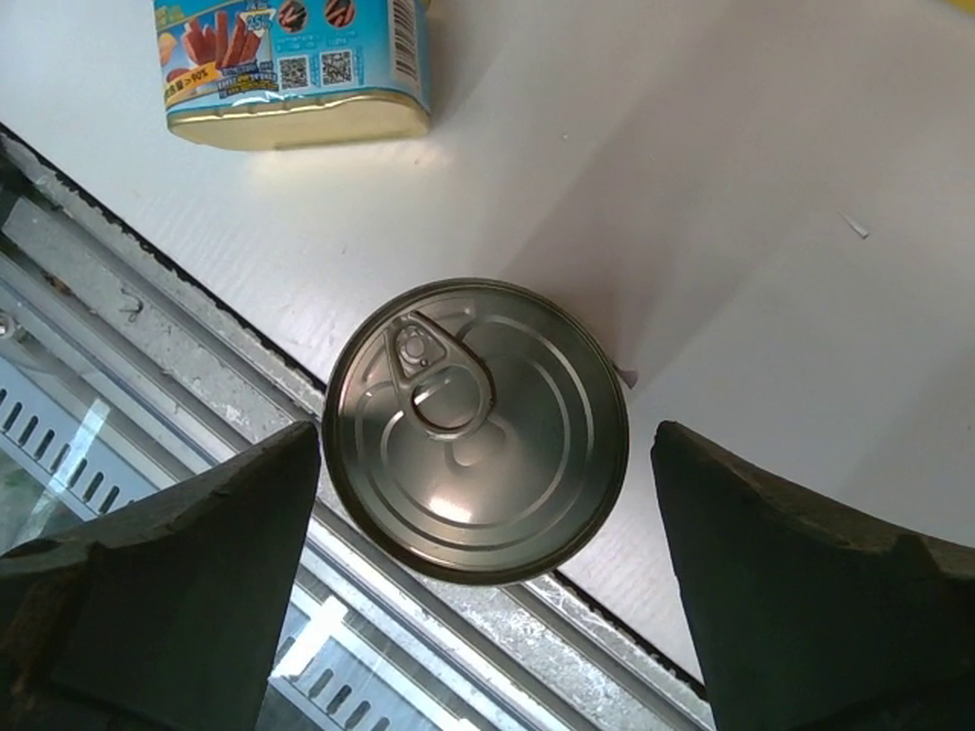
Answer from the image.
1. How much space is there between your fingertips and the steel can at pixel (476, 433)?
0.2in
